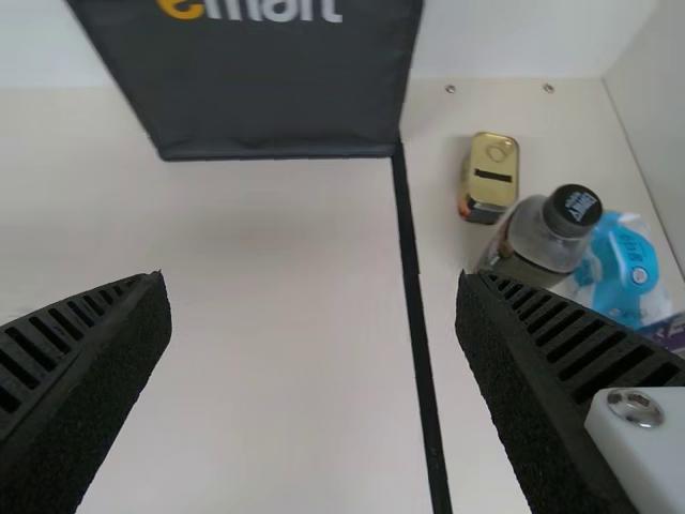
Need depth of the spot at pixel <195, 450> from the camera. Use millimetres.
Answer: Depth: 390 millimetres.
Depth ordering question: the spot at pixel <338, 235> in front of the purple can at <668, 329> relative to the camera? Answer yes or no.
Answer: no
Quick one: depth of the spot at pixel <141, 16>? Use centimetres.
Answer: 35.2 centimetres.
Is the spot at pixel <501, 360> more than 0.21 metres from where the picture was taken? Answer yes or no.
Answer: no
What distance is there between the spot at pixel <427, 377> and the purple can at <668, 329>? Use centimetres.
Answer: They're about 22.2 centimetres apart.
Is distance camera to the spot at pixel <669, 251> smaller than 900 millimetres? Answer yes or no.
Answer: yes
